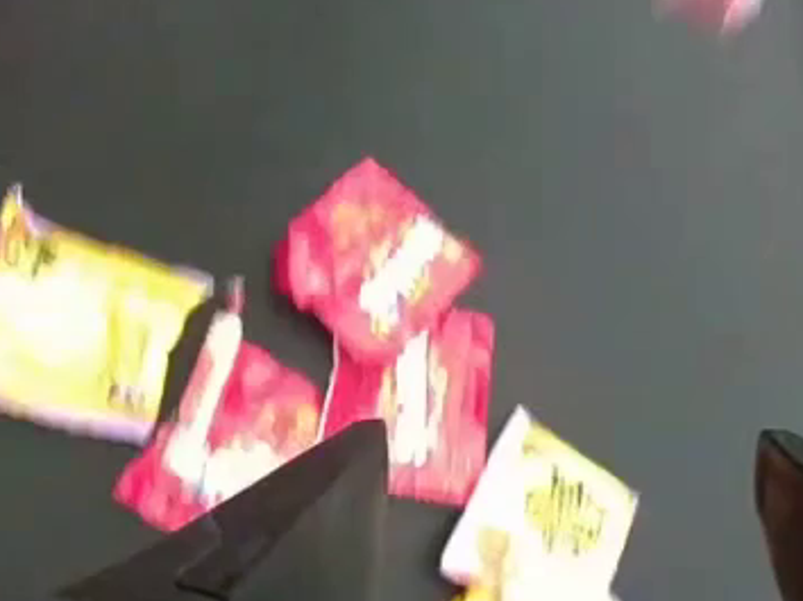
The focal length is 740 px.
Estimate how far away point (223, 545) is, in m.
0.07
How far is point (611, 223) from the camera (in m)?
0.40
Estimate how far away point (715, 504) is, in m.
0.37
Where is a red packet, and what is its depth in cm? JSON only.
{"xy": [423, 391], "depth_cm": 31.1}
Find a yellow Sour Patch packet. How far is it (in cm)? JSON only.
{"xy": [75, 309], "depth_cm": 25.7}
